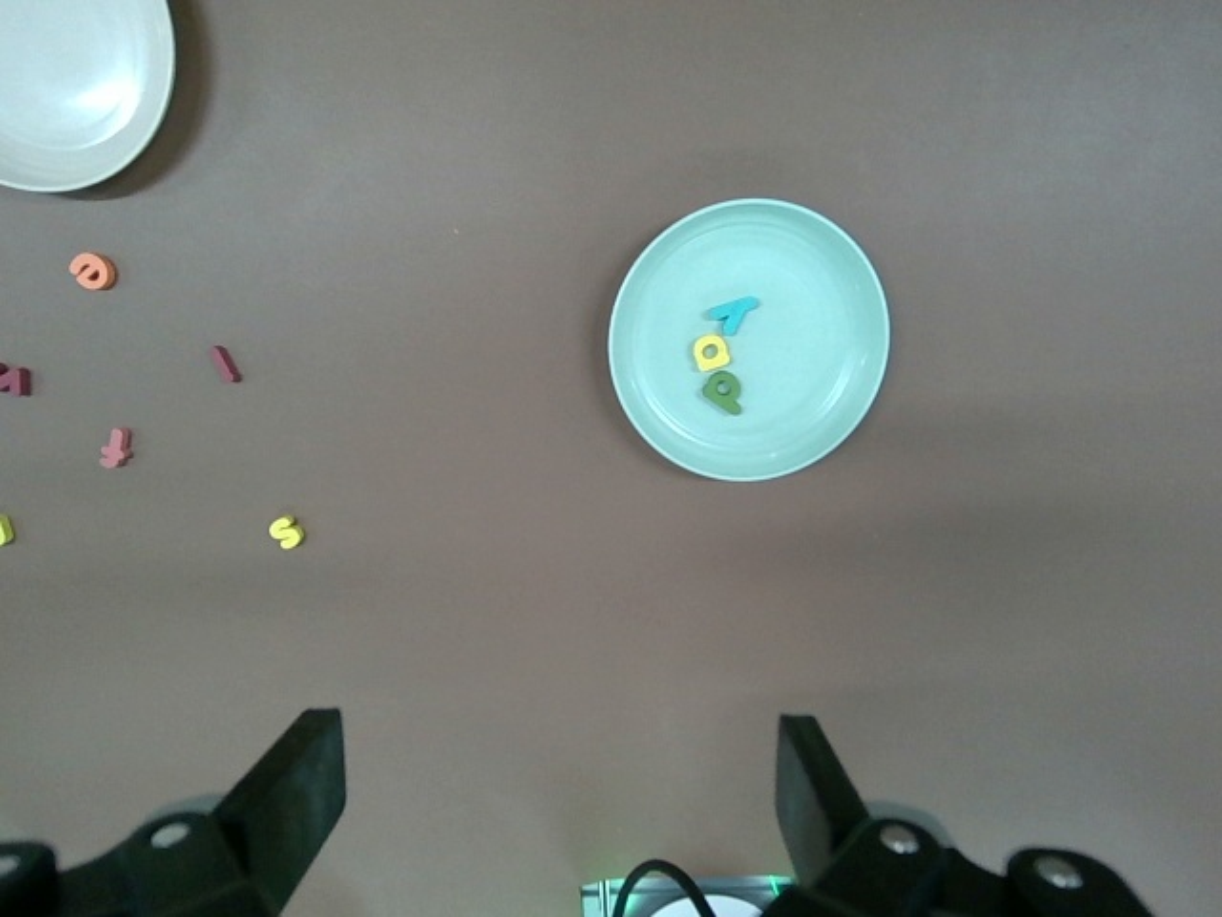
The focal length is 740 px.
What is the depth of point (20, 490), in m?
0.58
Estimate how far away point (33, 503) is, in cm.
58.3
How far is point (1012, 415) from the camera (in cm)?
55.9
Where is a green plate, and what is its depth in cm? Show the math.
Pixel: (821, 409)
Edges: (748, 199), (748, 480)
Apparent size = 480 - 199 = 281 px
Actual size: about 19.9 cm
Distance from the camera = focal length * actual size / apparent size = 740 * 19.9 / 281 = 52.4 cm
